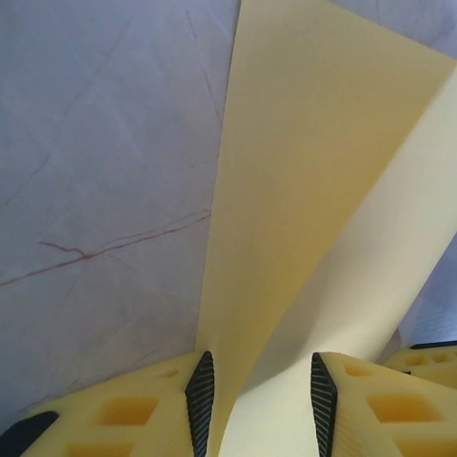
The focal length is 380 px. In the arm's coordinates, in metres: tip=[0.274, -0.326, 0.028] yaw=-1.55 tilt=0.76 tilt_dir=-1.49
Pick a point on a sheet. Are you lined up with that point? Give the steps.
Sheet: at (320, 190)
Where the gripper would land, going straight down: (239, 355)
Offset right in the image ≈ 0.027 m
Offset up in the image ≈ 0.039 m
Image right, in the arm's axes = (cos(yaw), sin(yaw)) = (cos(-1.55), sin(-1.55)) = (0.021, -1.000)
Image up, in the arm's axes = (-sin(yaw), cos(yaw)) = (1.000, 0.021)
Move = offset right * image right + offset up * image up = 0.027 * (0.021, -1.000) + 0.039 * (1.000, 0.021) = (0.040, -0.026) m
New position = tip + move = (0.274, -0.326) + (0.040, -0.026) = (0.314, -0.352) m
Distance to move = sqrt(0.040^2 + (-0.026)^2) = 0.048 m
Lined up (within 0.02 m)? 0.048 >= 0.02, so no
